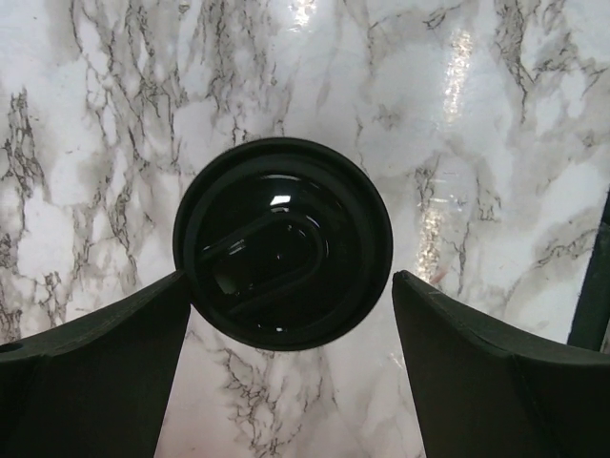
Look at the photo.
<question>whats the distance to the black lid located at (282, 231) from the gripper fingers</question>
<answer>It's 22 mm.</answer>
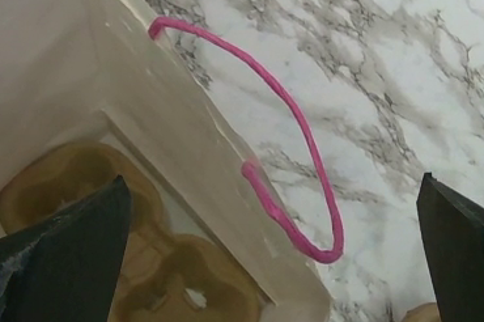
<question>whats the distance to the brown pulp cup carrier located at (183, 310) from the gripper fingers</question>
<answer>It's 314 mm.</answer>
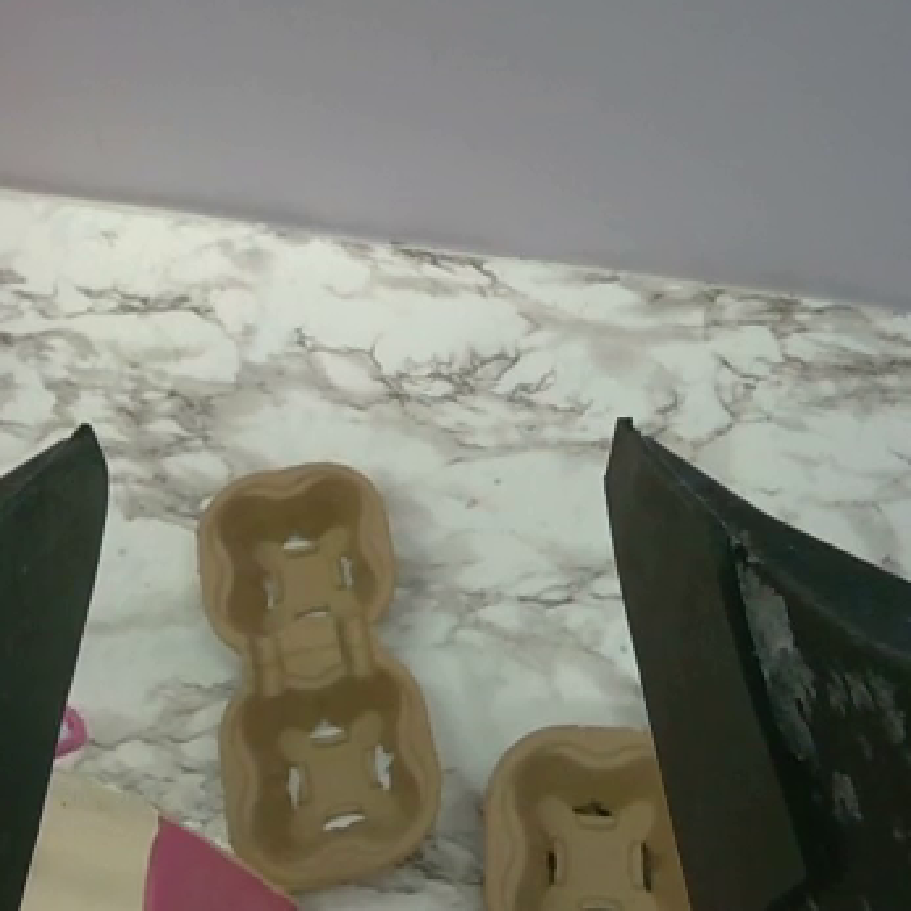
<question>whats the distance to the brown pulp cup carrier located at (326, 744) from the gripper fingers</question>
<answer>It's 444 mm.</answer>
